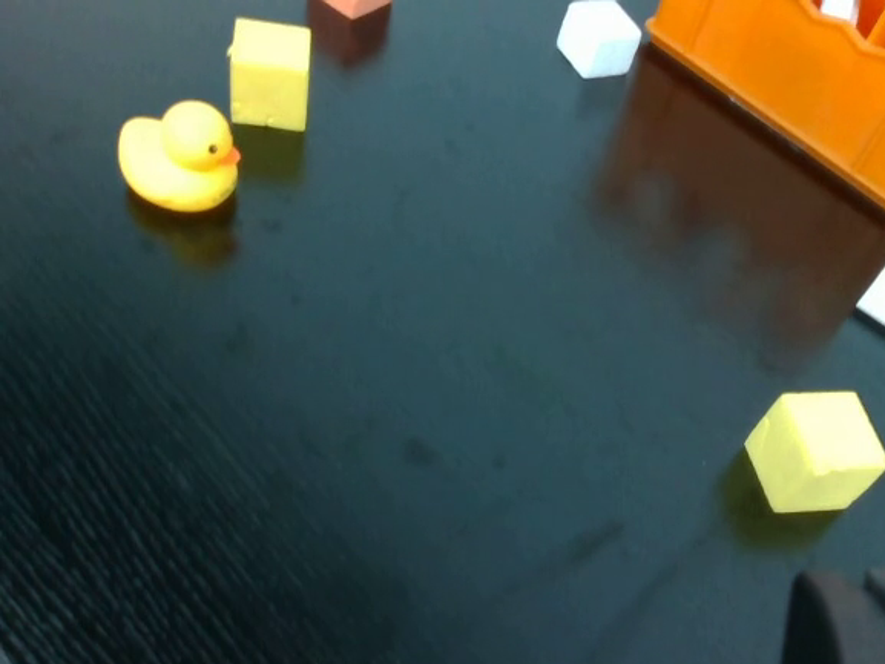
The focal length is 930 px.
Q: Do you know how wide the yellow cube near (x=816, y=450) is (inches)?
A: 2.0
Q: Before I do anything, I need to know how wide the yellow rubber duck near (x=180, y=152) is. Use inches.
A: 1.9
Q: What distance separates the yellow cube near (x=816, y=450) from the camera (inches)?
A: 14.3
